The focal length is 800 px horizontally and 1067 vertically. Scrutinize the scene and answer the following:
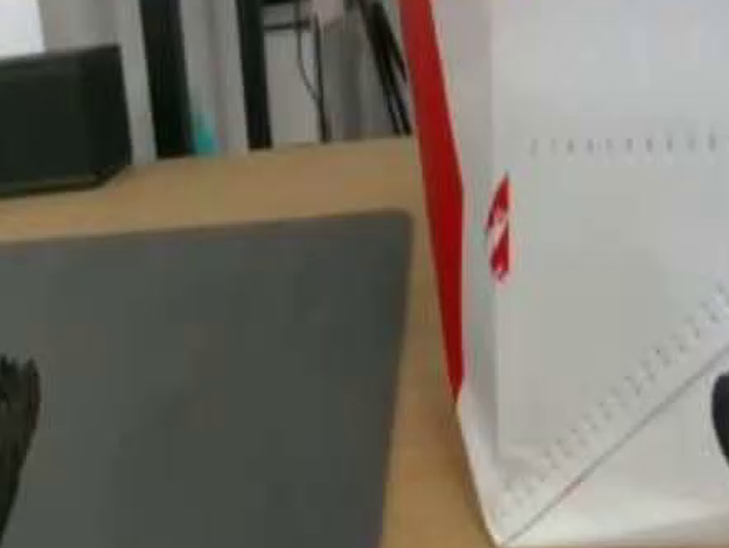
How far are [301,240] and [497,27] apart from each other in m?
0.353

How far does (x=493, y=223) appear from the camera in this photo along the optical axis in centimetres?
23.9

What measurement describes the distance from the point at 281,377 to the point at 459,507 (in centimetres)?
13.6

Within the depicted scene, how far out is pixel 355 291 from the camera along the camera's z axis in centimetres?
48.2

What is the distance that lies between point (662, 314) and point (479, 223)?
5.5 centimetres

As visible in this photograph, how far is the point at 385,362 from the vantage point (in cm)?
39.2

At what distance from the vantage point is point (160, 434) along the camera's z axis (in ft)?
1.151

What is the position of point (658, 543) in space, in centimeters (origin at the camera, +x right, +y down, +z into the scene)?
(8.4, 5.9, 23.3)

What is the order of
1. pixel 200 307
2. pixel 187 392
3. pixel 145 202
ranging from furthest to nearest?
pixel 145 202 → pixel 200 307 → pixel 187 392

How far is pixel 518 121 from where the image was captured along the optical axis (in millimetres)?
233

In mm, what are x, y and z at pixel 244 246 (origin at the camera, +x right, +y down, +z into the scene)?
(-87, -14, 578)

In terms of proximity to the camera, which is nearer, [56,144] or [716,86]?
[716,86]

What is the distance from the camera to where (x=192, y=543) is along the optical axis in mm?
281

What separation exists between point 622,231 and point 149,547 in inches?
6.99

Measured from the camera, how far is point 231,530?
28.5 centimetres

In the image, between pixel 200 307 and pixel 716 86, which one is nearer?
pixel 716 86

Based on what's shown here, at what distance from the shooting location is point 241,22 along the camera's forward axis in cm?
152.8

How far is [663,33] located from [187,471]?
0.697 feet

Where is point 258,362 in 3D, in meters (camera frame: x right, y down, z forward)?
(-0.055, 0.034, 0.407)

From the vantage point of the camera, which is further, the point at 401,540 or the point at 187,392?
the point at 187,392

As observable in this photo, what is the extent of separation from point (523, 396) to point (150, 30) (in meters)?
0.862

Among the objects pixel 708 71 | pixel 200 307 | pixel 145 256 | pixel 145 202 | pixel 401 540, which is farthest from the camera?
pixel 145 202

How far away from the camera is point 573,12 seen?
0.225m
